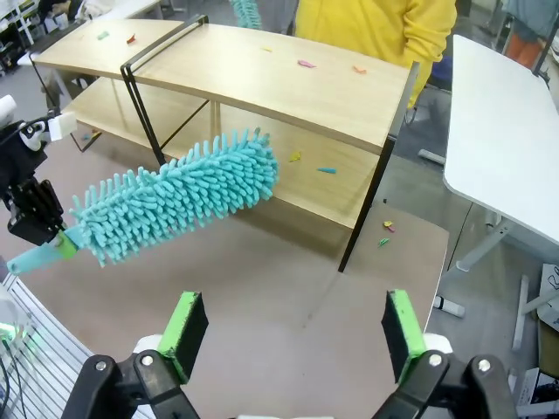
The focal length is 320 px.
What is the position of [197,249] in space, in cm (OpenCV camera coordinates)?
(-18.0, 7.0, 64.6)

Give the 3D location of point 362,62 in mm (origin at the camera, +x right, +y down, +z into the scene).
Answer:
(125, -245, 455)

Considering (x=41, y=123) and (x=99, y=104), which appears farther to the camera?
(x=99, y=104)

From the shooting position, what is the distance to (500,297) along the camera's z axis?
1263mm

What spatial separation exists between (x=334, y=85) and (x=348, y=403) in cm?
50.6

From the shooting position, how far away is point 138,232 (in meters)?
0.365

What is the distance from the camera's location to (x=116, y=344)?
519 mm

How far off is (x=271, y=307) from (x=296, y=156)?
0.288 meters

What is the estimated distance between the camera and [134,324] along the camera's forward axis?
1.792 ft

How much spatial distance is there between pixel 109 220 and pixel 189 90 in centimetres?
21.6

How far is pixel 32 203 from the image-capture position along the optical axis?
292 millimetres

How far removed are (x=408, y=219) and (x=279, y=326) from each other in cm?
37.3

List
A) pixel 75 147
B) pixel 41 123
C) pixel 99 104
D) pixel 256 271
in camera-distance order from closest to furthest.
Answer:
pixel 41 123, pixel 256 271, pixel 99 104, pixel 75 147

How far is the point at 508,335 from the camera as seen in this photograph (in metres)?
1.145

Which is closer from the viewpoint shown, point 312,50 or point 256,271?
point 312,50

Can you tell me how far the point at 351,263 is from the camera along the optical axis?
628mm

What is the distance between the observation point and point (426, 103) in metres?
2.028
